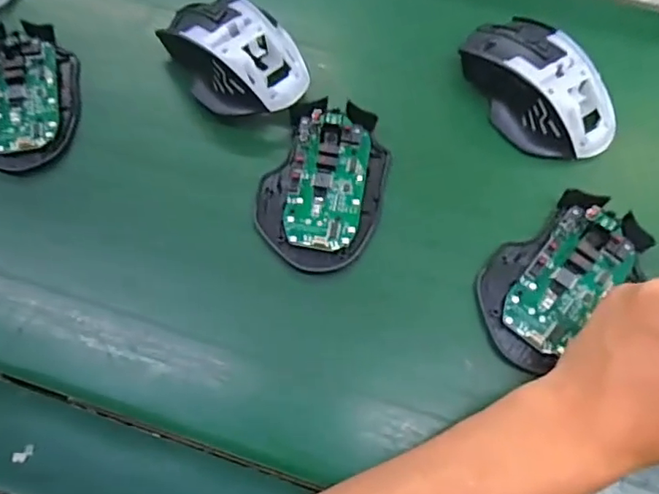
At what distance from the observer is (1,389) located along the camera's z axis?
0.279 m

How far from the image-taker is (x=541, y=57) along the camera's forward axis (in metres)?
0.358

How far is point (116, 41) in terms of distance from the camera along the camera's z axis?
1.274 feet

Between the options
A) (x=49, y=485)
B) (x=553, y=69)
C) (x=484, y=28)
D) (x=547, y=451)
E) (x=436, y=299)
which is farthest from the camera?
(x=484, y=28)

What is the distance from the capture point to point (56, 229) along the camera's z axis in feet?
1.061

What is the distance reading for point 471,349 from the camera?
311 mm

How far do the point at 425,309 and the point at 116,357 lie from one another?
0.176m

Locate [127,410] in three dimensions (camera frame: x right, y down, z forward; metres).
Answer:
(-0.110, 0.089, 0.288)

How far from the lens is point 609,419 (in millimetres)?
240

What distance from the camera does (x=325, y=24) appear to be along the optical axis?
1.335ft

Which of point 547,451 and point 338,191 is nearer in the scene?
point 547,451

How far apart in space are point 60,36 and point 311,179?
0.705ft

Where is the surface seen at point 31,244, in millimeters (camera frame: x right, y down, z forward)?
(-179, -1, 318)

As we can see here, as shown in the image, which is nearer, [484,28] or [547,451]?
[547,451]

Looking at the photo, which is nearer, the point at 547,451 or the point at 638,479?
the point at 547,451

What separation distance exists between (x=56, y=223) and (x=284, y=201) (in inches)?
5.54

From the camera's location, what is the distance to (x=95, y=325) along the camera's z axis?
29.8 cm

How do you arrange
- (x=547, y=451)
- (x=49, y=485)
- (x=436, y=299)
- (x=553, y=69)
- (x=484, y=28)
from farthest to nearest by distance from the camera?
(x=484, y=28), (x=553, y=69), (x=436, y=299), (x=49, y=485), (x=547, y=451)

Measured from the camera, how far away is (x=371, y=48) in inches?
15.72

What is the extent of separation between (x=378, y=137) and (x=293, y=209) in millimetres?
80

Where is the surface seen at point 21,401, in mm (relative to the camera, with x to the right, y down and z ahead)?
(-162, 81, 277)

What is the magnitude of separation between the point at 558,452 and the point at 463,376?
74mm

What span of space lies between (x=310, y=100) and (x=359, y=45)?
2.64 inches
